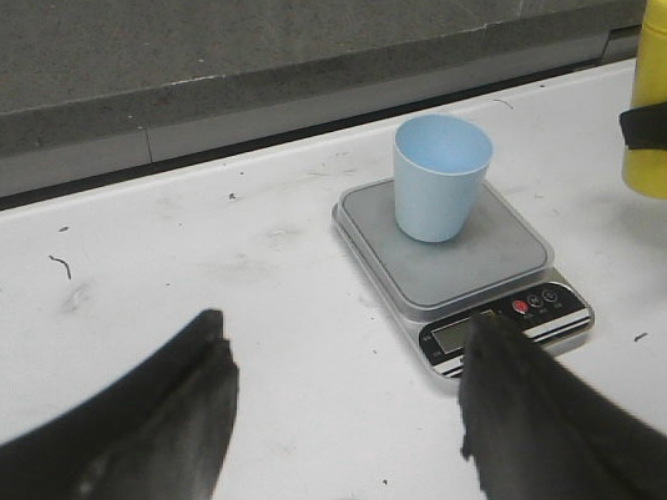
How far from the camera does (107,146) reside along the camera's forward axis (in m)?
0.567

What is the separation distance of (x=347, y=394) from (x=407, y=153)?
0.186 meters

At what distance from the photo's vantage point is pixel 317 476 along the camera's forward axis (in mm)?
400

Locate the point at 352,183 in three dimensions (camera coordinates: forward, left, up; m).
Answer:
(0.606, -0.019, 0.066)

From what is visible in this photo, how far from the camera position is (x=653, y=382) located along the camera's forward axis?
0.455 meters

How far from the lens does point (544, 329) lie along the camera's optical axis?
18.06 inches

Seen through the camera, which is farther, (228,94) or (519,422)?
(228,94)

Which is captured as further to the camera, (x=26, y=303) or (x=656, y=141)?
(x=26, y=303)

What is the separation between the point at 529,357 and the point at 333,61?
540 mm

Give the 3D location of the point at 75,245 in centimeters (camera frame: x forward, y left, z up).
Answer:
(53.5, 22.0, 0.5)

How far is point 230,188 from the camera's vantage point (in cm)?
59.3

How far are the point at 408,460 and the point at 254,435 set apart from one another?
10.2 centimetres

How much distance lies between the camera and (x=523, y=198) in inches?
23.50

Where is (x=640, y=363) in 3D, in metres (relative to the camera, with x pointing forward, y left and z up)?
(0.466, -0.233, -0.086)

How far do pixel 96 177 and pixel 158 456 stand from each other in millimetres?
552

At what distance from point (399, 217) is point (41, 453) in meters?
0.435

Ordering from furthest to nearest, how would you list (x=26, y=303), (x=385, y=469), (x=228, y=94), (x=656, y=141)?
1. (x=228, y=94)
2. (x=26, y=303)
3. (x=656, y=141)
4. (x=385, y=469)

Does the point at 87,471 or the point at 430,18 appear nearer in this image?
the point at 87,471

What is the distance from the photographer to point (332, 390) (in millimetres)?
442

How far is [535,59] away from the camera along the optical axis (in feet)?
2.422

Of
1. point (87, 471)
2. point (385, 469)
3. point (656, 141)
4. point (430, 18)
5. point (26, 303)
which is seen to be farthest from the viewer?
point (430, 18)

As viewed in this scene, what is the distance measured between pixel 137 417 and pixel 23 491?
17mm

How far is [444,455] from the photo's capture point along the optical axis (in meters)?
0.411
